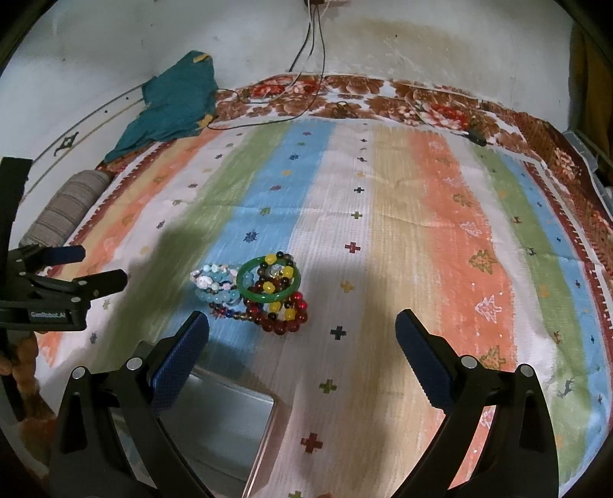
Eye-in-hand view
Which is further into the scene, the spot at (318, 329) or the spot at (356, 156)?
the spot at (356, 156)
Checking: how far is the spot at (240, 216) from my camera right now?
36.1 cm
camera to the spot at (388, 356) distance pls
20.5 cm
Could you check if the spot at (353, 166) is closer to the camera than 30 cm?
no
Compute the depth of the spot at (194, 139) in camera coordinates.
61.4 cm
